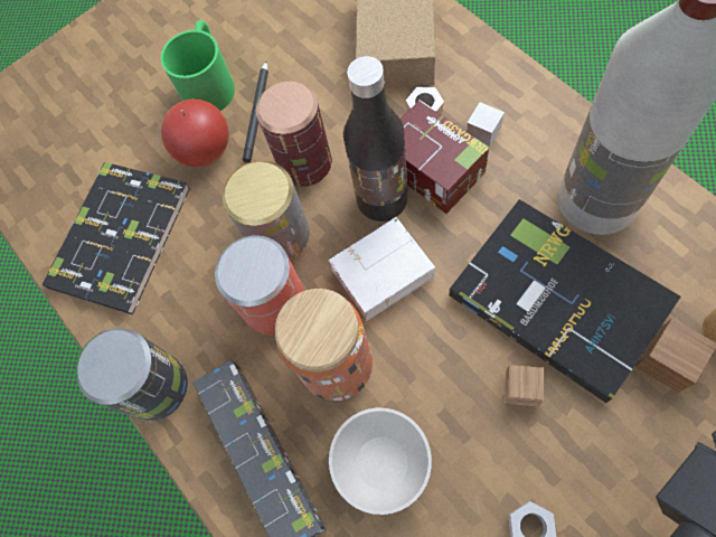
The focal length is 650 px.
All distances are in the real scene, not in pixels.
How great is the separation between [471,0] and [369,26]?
4.645 ft

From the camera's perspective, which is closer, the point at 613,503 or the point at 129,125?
the point at 613,503

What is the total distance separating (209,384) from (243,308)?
99 millimetres

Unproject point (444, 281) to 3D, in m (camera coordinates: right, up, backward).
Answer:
(0.095, -0.014, -0.717)

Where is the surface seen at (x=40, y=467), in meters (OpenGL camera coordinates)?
(-0.811, -0.508, -1.638)

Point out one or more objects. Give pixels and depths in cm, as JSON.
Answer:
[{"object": "mug", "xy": [194, 59], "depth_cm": 82.9}, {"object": "block", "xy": [677, 356], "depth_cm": 62.0}, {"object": "can", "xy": [131, 375], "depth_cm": 59.7}]

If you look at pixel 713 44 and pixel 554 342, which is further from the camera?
pixel 554 342

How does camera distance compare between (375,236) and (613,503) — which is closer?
(613,503)

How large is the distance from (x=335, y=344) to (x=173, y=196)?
1.096 feet

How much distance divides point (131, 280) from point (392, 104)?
37.9cm

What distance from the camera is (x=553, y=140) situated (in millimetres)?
768

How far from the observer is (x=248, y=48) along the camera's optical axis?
0.86 metres

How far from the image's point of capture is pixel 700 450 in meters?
0.52

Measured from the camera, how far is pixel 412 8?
0.79 metres

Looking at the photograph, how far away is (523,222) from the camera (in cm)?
70.9

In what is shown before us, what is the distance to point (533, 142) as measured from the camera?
2.526 feet

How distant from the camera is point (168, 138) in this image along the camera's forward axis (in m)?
0.75

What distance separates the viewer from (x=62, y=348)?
5.749ft
